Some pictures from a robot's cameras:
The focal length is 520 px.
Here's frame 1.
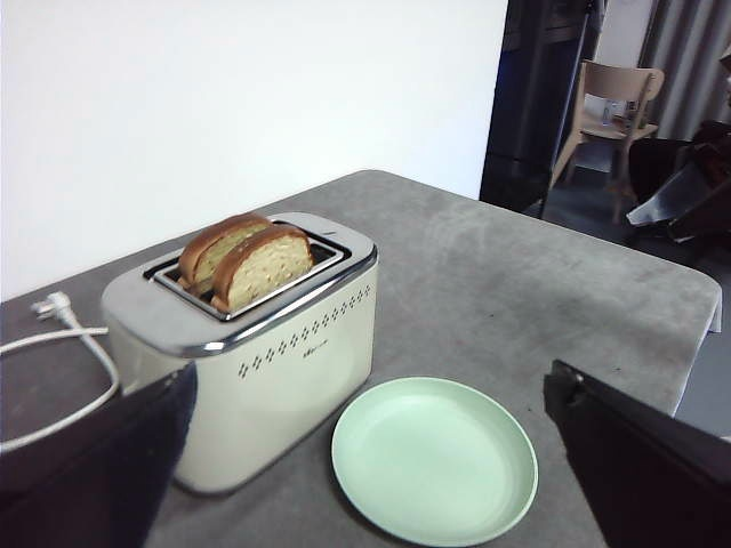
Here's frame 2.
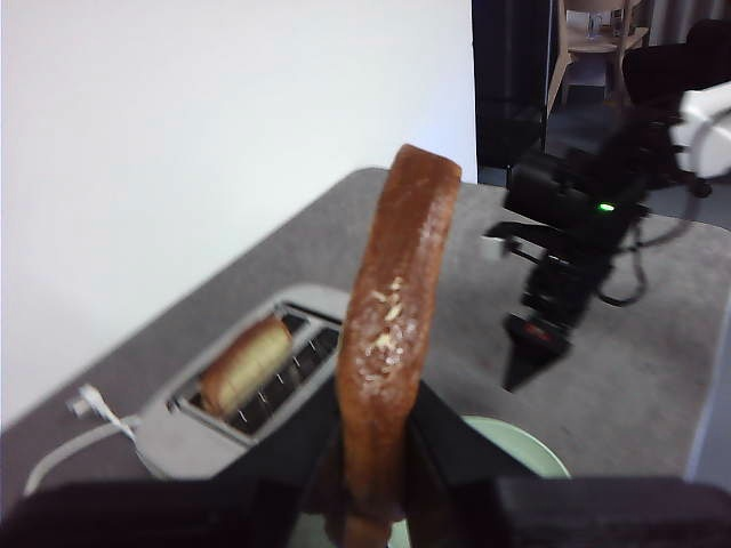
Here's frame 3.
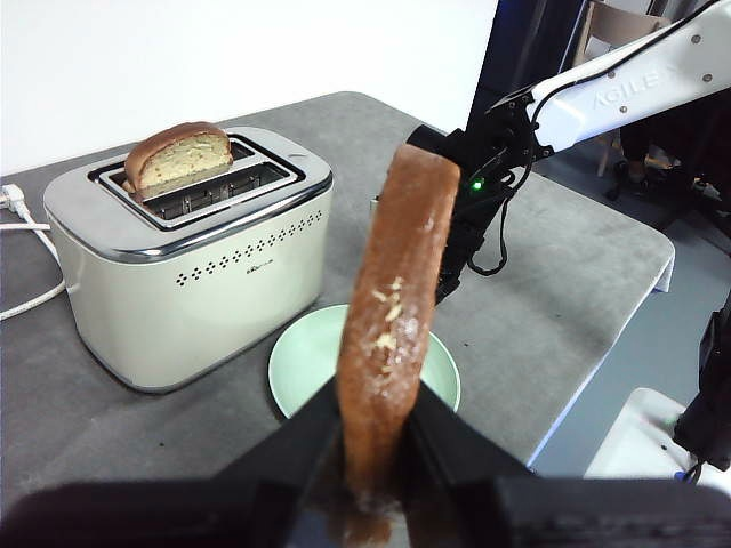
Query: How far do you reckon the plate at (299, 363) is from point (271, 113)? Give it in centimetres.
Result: ~70.3 cm
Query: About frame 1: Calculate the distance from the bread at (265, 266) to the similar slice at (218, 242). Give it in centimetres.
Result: ~5.0 cm
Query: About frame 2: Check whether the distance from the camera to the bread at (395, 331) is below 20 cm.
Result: yes
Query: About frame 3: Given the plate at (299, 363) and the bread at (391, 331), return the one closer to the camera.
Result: the bread
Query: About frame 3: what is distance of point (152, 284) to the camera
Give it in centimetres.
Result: ~40.9 cm
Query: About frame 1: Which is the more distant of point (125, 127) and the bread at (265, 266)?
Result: point (125, 127)
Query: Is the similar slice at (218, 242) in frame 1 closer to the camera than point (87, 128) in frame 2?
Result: yes
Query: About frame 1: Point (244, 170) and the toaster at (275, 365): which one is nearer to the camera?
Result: the toaster at (275, 365)
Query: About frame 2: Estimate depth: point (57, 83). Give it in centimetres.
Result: ~67.5 cm
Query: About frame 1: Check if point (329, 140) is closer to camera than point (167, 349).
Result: no
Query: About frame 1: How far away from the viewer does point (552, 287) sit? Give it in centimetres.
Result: ~83.3 cm
